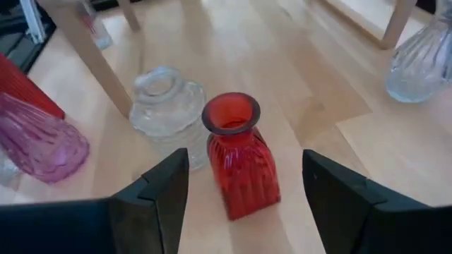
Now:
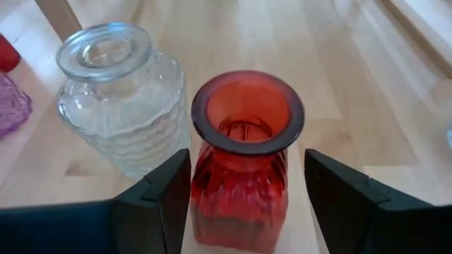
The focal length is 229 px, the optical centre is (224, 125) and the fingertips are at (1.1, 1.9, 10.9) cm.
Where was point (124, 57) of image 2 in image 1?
[169, 87]
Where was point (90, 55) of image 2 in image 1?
[150, 89]
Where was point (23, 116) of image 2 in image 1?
[86, 151]
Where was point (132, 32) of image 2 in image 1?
[170, 72]
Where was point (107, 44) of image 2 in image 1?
[159, 81]
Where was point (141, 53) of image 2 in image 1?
[180, 83]
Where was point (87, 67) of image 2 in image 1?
[150, 96]
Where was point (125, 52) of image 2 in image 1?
[169, 84]
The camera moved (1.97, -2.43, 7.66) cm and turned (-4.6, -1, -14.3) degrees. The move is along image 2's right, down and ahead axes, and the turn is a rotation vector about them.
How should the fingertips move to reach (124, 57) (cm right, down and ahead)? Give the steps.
Match in image 1: (169, 87)
Lens distortion: small
With the camera's turn undone = (169, 87) rotated by (4.6, 1, 14.3) degrees = (186, 56)
Shift in x = 186 - 124 = 62 px
Pixels from centre = 186 - 224 = -38 px
Depth = (focal length * move right - pixels from centre * move ahead) / shift = (229 * 1.97 - (-38) * 7.66) / 62 = (451.13 - (-291.08)) / 62 = 742.21 / 62 = 12.0 cm
Right of the camera = (x - centre x) * depth / focal length = (124 - 224) * 12.0 / 229 = -5.2 cm
Down from the camera = (y - centre y) * depth / focal length = (57 - 125) * 12.0 / 229 = -3.6 cm
Offset = (right, down, depth) - fingertips = (-5.2, -3.6, 12.0) - (1.1, 1.9, 10.9) = (-6.3, -5.5, 1.1) cm
Between the fingers? no
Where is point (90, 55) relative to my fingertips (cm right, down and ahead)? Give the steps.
Match in image 1: (150, 89)
Lens distortion: small
With the camera's turn undone = (150, 89) rotated by (4.6, 1, 14.3) degrees = (167, 53)
Shift in x = 167 - 90 = 77 px
Pixels from centre = 167 - 224 = -57 px
Depth = (focal length * move right - pixels from centre * move ahead) / shift = (229 * 1.97 - (-57) * 7.66) / 77 = (451.13 - (-436.62)) / 77 = 887.75 / 77 = 11.5 cm
Right of the camera = (x - centre x) * depth / focal length = (90 - 224) * 11.5 / 229 = -6.7 cm
Down from the camera = (y - centre y) * depth / focal length = (55 - 125) * 11.5 / 229 = -3.5 cm
Offset = (right, down, depth) - fingertips = (-6.7, -3.5, 11.5) - (1.1, 1.9, 10.9) = (-7.8, -5.4, 0.6) cm
Between the fingers? no
